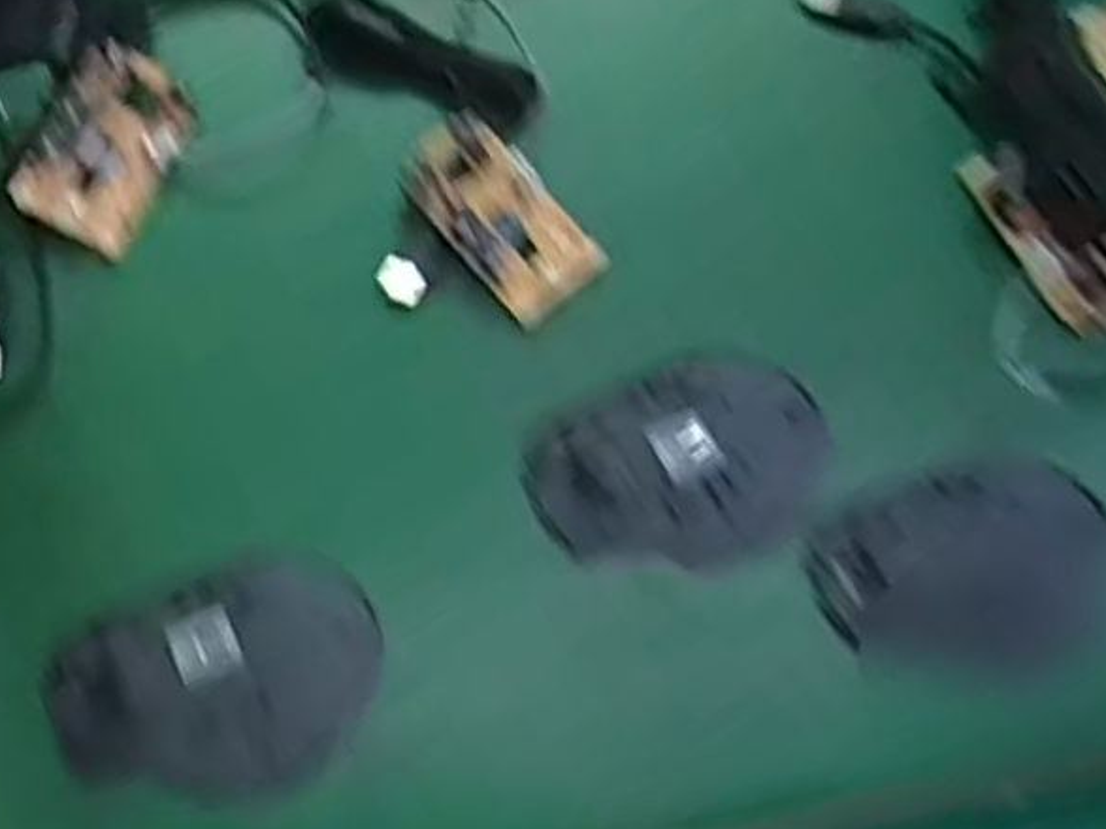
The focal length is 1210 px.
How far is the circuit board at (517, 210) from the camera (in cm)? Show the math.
Edge pixels: (426, 134), (568, 302)
Physical span ≈ 8.6 cm
Span in the image = sqrt((568 - 426)^2 + (302 - 134)^2) = 220 px
Distance = focal length * physical span / span in the image = 1210 * 8.6 / 220 = 47.3 cm
